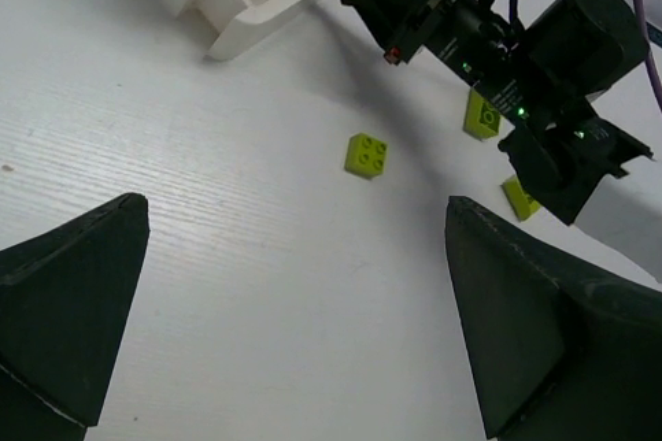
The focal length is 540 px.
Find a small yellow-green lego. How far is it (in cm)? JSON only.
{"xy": [368, 154], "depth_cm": 50.3}
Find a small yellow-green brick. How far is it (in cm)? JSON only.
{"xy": [483, 119], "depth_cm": 58.4}
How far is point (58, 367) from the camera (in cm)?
9.9
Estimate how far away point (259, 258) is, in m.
0.446
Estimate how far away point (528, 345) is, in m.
0.091
